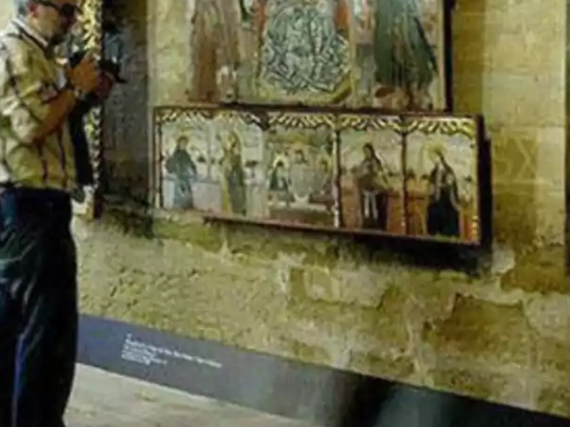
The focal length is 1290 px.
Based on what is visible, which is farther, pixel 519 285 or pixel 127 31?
pixel 127 31

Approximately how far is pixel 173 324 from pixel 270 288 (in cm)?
54

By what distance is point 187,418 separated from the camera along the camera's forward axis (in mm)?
4365

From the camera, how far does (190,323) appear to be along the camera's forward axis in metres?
4.88

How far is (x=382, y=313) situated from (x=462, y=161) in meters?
0.62

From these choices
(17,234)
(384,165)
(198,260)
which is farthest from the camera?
(198,260)

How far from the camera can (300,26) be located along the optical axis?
4.27 metres

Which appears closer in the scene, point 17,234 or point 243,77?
point 17,234

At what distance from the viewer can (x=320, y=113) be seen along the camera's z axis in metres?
4.24

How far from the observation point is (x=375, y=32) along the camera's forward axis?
13.3 feet

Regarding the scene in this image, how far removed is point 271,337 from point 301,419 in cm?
35

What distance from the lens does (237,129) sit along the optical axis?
450 centimetres

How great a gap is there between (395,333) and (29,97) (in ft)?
4.86

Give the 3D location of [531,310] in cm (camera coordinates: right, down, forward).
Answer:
(73, 29, 390)

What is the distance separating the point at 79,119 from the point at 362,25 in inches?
39.3

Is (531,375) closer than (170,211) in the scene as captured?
Yes

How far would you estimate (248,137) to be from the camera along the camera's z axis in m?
4.47

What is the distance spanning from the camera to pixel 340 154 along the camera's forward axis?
13.8 ft

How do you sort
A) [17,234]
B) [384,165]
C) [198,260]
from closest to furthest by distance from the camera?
[17,234] → [384,165] → [198,260]

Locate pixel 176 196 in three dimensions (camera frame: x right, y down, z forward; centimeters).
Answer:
(-40, -6, 473)

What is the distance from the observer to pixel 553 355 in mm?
3860

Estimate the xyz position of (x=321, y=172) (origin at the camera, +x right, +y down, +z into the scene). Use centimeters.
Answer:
(12, -13, 427)

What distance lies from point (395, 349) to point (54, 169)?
1347 mm
